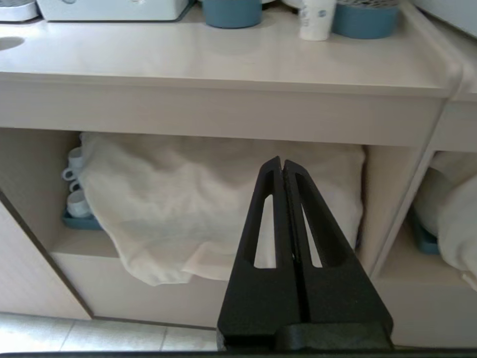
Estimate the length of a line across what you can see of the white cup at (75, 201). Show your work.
Actual size ≈ 7.2 cm
Edges: (72, 192), (81, 217)
Size in pixels = √((81 - 72)² + (217 - 192)²) = 27 px
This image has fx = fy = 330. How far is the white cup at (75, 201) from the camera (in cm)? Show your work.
Distance from the camera = focal length · actual size / size in pixels = 330 · 7.2 / 27 = 88.0 cm
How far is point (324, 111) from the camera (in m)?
0.48
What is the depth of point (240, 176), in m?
0.75
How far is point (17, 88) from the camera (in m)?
0.50
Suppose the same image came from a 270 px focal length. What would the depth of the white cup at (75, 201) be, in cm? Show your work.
Distance from the camera = focal length · actual size / size in pixels = 270 · 7.2 / 27 = 72.0 cm
